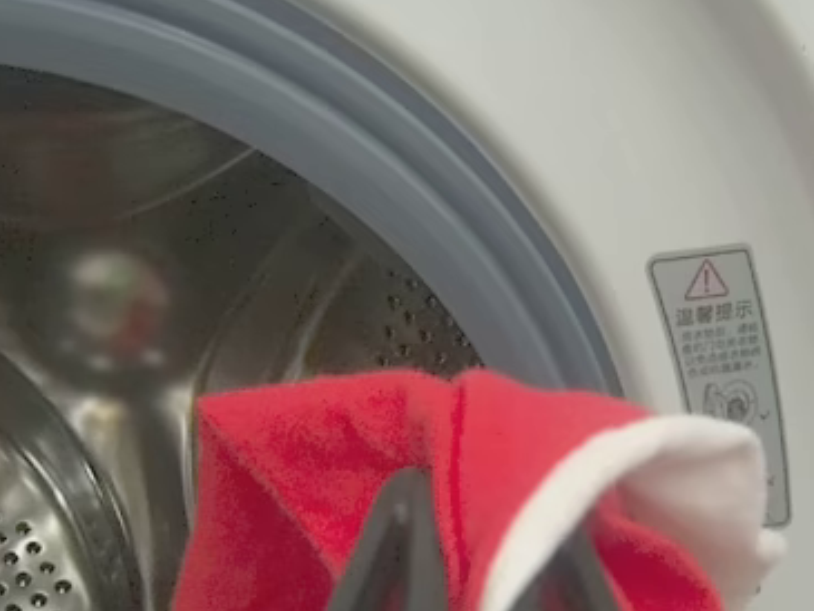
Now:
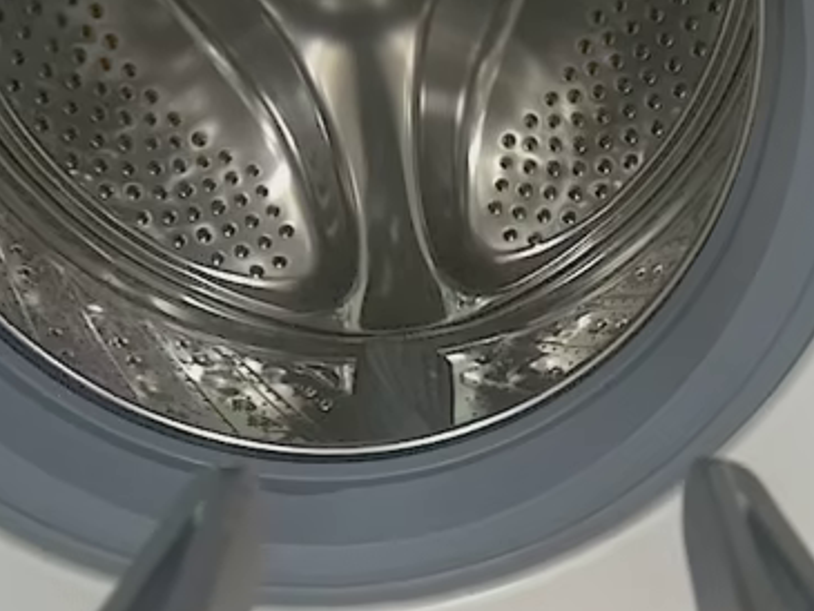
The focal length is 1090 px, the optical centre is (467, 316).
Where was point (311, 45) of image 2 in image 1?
[80, 405]
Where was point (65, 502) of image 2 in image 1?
out of view
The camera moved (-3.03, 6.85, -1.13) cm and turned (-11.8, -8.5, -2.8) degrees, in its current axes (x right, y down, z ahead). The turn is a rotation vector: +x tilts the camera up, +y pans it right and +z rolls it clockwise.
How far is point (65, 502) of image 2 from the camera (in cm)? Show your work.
In image 1: out of view, so can't triangulate
Depth by eye ≈ 34.6 cm
